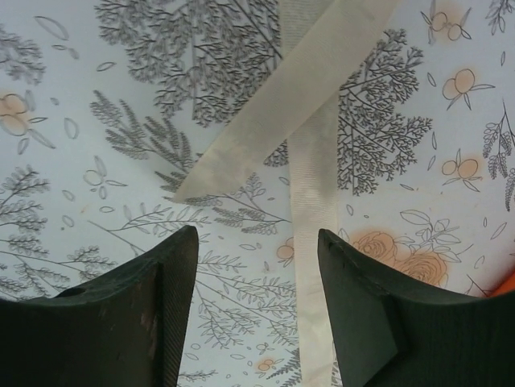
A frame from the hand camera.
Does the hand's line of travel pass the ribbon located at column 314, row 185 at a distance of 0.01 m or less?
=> No.
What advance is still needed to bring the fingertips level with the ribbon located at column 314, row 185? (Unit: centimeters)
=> 2.6 cm.
